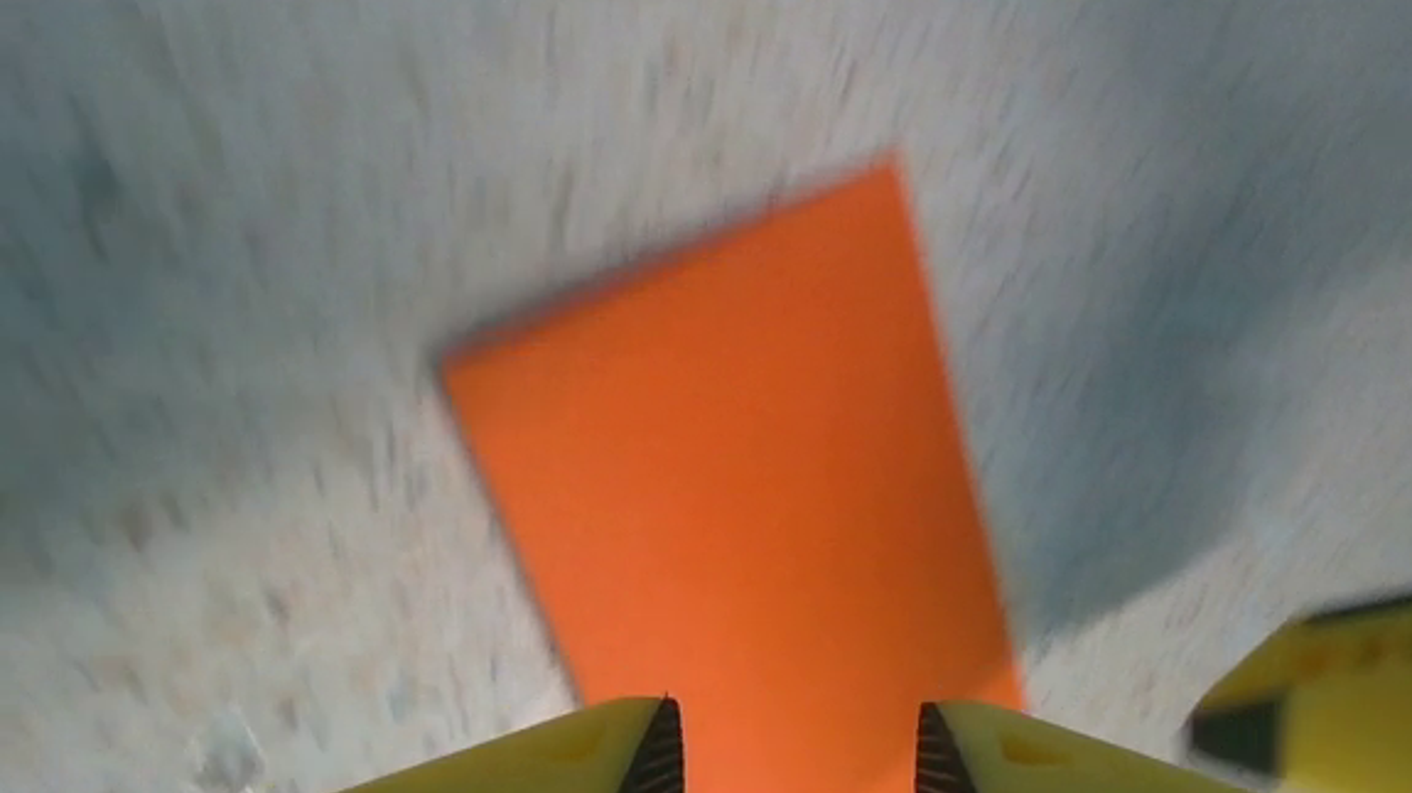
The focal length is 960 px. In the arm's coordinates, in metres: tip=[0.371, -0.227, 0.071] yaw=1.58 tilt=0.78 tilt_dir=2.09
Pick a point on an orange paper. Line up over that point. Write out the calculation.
Orange paper: at (737, 470)
Spot straight below the gripper: (523, 588)
Gap right in the image ~ 0.038 m
Gap up in the image ~ 0.013 m
Image right, in the arm's axes = (cos(yaw), sin(yaw)) = (cos(1.58), sin(1.58)) = (-0.009, 1.000)
Image up, in the arm's axes = (-sin(yaw), cos(yaw)) = (-1.000, -0.009)
Move = gap right * image right + gap up * image up = 0.038 * (-0.009, 1.000) + 0.013 * (-1.000, -0.009) = (-0.013, 0.038) m
Goal = tip + move = (0.371, -0.227) + (-0.013, 0.038) = (0.358, -0.189) m
Length of the move = sqrt((-0.013)**2 + 0.038**2) = 0.040 m
Lined up before moving (within 0.02 m)? 0.040 >= 0.02, so no
